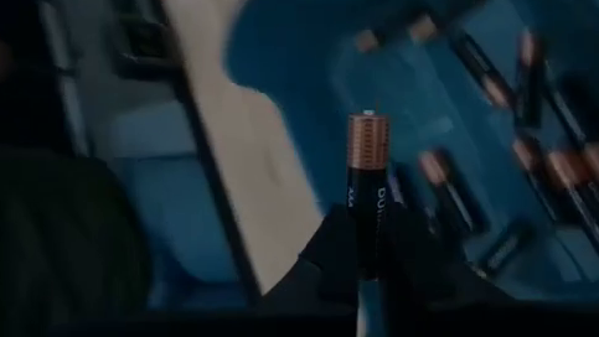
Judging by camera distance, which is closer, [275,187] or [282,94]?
[282,94]

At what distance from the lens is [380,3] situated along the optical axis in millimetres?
223

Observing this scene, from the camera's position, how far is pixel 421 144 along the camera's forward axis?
222mm

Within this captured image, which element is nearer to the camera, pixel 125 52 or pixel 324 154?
pixel 324 154

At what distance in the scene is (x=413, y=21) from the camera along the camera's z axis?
217mm

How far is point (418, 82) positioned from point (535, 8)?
0.066 metres

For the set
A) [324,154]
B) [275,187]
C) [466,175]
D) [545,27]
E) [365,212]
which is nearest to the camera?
[365,212]

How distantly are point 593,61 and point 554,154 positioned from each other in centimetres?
4.3

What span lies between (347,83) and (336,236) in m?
0.179

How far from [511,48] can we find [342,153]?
0.352 feet

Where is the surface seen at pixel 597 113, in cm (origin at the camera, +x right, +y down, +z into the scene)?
(12.9, -2.4, 16.7)

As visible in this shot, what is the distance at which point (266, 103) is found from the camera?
0.296 meters

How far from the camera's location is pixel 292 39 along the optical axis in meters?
0.234

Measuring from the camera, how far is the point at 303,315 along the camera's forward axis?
0.123ft

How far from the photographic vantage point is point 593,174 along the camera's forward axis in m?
0.168

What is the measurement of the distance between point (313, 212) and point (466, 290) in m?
0.216

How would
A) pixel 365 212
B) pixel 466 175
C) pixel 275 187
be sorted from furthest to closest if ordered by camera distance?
pixel 275 187, pixel 466 175, pixel 365 212

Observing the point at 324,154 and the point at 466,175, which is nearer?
the point at 466,175

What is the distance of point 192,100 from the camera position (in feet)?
1.144

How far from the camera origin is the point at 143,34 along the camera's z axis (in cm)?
33.1

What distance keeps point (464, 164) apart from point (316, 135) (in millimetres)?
85

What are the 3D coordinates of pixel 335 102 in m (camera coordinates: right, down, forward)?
(0.023, -0.042, 0.253)

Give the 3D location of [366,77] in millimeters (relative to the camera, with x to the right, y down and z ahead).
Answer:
(40, -55, 239)
